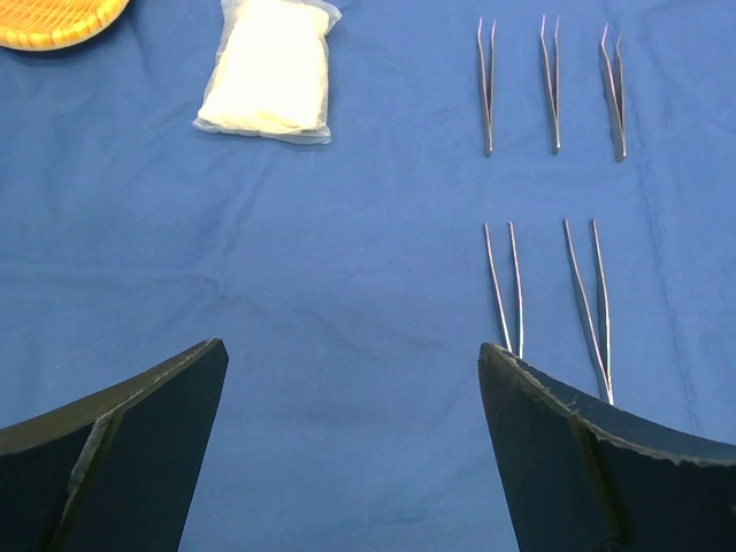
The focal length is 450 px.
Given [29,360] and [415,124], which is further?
[415,124]

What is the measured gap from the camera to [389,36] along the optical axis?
34.8 cm

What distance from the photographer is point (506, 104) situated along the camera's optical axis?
0.336m

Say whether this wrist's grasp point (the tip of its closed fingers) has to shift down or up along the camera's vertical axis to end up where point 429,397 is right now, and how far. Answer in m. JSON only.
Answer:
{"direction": "down", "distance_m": 0.046}

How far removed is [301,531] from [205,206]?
208mm

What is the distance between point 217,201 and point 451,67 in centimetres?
20.3

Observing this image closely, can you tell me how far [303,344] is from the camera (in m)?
0.275

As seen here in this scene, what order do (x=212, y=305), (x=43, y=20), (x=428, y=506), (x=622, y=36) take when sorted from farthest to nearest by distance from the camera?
1. (x=622, y=36)
2. (x=43, y=20)
3. (x=212, y=305)
4. (x=428, y=506)

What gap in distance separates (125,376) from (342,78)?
0.824 feet

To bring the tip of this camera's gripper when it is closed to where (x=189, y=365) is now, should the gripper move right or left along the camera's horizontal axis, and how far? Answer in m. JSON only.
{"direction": "left", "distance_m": 0.041}

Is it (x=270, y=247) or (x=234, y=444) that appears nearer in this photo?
(x=234, y=444)

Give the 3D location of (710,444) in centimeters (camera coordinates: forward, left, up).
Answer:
(7.1, -5.4, -2.7)

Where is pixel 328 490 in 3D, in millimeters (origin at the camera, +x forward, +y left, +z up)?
(252, 27, -119)

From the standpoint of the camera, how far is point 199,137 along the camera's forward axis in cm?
31.2

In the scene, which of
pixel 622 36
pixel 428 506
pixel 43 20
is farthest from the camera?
pixel 622 36

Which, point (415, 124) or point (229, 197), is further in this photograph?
point (415, 124)

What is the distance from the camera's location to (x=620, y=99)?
0.343 meters

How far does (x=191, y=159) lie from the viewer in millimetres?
307

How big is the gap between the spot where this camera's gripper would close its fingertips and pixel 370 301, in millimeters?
137

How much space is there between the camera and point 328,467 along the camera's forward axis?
255 millimetres

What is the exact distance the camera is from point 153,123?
31.4 centimetres

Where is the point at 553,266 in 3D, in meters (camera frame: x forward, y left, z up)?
(0.300, -0.119, 0.009)

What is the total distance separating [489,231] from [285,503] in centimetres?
21.0

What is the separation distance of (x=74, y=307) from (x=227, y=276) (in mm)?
94

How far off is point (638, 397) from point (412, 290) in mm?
156

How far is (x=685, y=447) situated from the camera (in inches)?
2.60

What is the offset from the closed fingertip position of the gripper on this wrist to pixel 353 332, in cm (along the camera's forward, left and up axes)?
(13.0, 0.5, -0.9)
